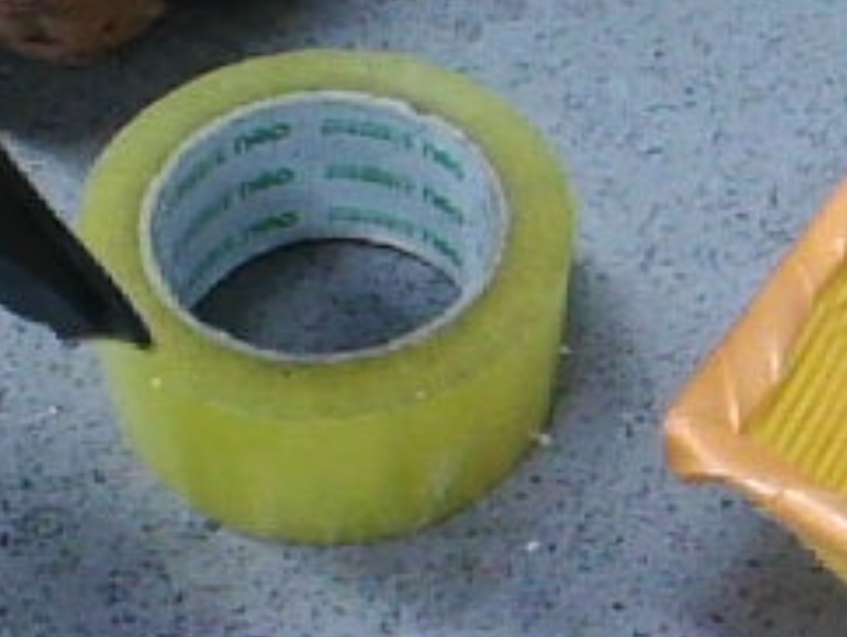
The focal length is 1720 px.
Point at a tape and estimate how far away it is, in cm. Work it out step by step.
Position in the image: (299, 148)
Edges: (327, 54), (327, 540)
Apparent size = 540 - 54 = 486 px
Physical size ≈ 11.7 cm
Depth = focal length × physical size / apparent size = 1720 × 11.7 / 486 = 41.4 cm
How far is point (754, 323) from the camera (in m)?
0.323
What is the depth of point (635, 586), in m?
0.378
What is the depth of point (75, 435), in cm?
40.9
